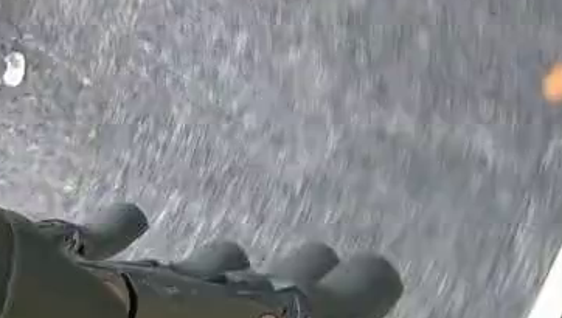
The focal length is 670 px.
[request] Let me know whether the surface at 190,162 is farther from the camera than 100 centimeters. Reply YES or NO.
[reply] NO
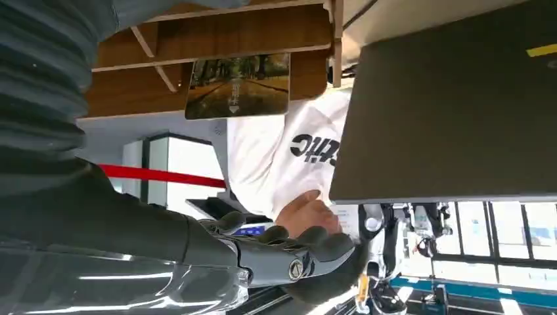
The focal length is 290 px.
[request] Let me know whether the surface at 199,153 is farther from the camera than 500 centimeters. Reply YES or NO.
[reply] NO
